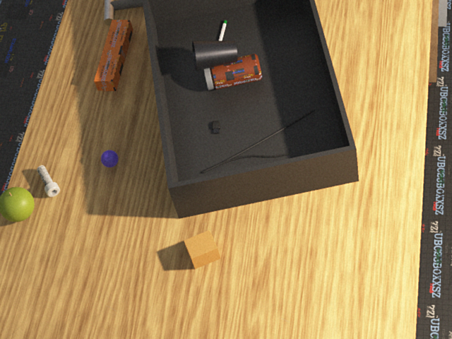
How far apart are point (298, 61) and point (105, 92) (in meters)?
0.471

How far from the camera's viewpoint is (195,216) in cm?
219.6

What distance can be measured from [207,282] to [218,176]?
8.72 inches

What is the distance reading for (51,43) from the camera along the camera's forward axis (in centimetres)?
380.7

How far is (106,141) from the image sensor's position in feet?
7.721

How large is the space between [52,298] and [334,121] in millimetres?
738

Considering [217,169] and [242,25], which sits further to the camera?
[242,25]

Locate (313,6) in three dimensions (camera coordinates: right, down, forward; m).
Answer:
(0.202, -0.377, 2.334)

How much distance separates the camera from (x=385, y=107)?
228.7cm

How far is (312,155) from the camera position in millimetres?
2095

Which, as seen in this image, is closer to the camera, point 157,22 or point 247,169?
point 247,169

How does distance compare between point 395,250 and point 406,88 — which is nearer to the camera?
point 395,250

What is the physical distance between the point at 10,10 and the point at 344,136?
214.7 cm

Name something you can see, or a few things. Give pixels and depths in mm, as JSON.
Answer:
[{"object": "jar", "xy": [234, 73], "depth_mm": 2338}, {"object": "bolt", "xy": [48, 182], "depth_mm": 2279}]

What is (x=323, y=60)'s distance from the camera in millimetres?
2326

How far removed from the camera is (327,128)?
227.5 cm

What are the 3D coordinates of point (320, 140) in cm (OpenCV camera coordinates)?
(21.1, -6.4, 225.7)

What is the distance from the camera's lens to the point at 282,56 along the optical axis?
2.418 meters
